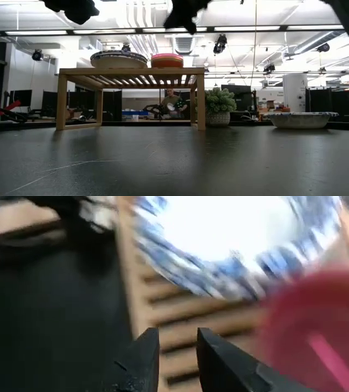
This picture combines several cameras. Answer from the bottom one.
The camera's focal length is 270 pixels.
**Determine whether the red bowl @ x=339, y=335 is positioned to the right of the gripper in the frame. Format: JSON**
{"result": true}

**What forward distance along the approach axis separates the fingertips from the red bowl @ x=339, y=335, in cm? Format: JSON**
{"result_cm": 8.1}

